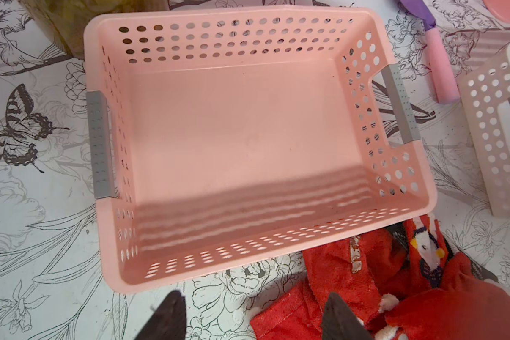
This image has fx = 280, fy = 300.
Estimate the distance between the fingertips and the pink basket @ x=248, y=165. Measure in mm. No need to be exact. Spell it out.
two hundred twenty-five millimetres
